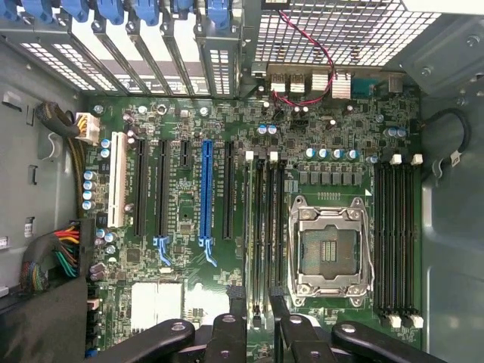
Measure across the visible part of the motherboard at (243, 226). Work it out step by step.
True span: about 30.6 cm
Edge pixels: (97, 231), (419, 221)
Span in the image = sqrt((419 - 97)^2 + (231 - 221)^2) = 322 px
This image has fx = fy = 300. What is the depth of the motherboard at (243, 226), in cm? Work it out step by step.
Distance from the camera = focal length * true span / span in the image = 300 * 30.6 / 322 = 28.5 cm
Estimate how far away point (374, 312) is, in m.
0.282
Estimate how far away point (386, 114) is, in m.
0.294
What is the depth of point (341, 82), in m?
0.263
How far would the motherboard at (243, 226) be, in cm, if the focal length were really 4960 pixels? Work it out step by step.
Distance from the camera = focal length * true span / span in the image = 4960 * 30.6 / 322 = 471.4 cm
